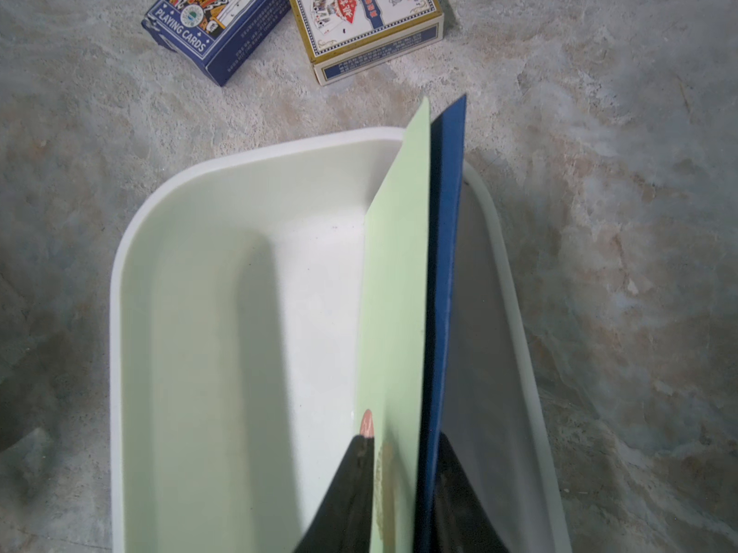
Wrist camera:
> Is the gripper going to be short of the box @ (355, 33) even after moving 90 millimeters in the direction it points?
yes
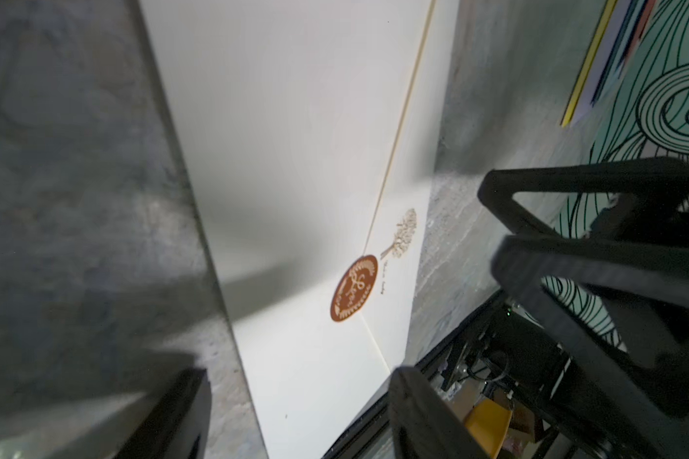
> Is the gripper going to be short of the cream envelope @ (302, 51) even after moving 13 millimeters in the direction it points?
yes
